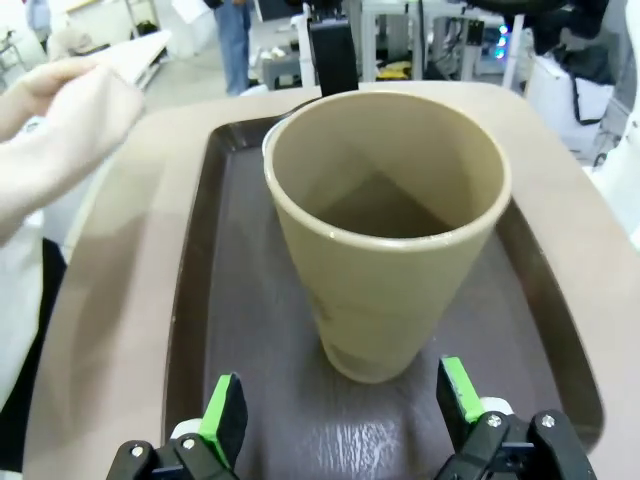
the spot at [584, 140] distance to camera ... 177 centimetres.
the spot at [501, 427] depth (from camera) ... 8 centimetres.
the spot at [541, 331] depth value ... 24 centimetres.
